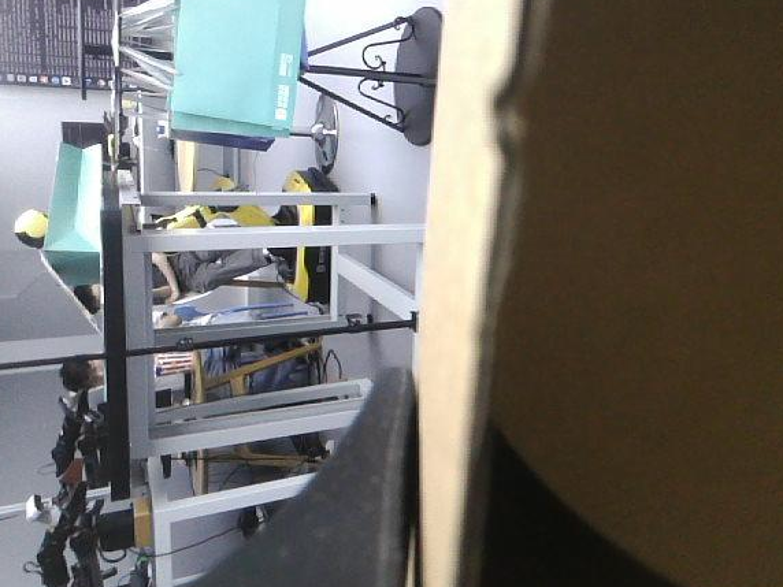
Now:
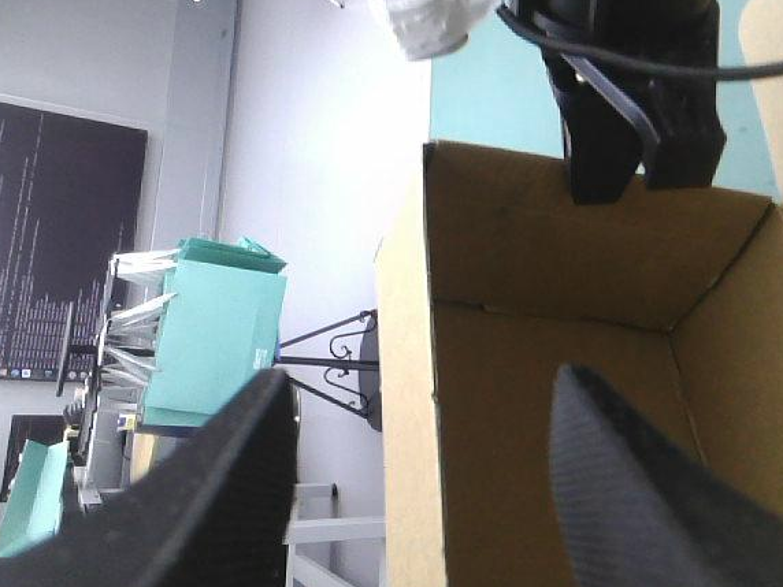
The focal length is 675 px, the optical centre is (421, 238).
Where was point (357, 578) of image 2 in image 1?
[396, 274]
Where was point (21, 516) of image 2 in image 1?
[66, 210]
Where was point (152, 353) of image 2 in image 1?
[171, 56]
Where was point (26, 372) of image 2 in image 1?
[66, 80]
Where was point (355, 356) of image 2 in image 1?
[390, 67]
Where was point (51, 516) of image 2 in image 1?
[95, 214]
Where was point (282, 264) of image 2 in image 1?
out of view
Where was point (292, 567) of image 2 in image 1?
[336, 264]
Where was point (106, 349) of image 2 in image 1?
[121, 49]
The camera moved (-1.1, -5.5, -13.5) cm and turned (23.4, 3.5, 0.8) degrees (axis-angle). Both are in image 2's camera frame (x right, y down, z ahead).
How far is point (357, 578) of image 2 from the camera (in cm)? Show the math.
Match in image 1: (396, 274)
Lens distortion: small
Without the rotation = (396, 274) rotated by (-23.4, -3.5, -0.8) degrees = (351, 576)
Disparity in x = 351 − 357 = -6 px, too small to triangulate
Depth by eye ≈ 237.8 cm
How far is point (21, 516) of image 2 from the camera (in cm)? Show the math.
Match in image 1: (66, 210)
Lens distortion: small
Without the rotation = (66, 210) rotated by (-23.4, -3.5, -0.8) degrees = (-16, 508)
Disparity in x = -16 − 21 = -37 px
Pixels from centre = -16 − 421 = -437 px
Depth = (focal length × move right − pixels from centre × move ahead) / disparity = (675 × (-1.1) − (-437) × (-13.5)) / (-37) = (-742.5 − 5899.5) / (-37) = -6642 / (-37) = 179.5 cm
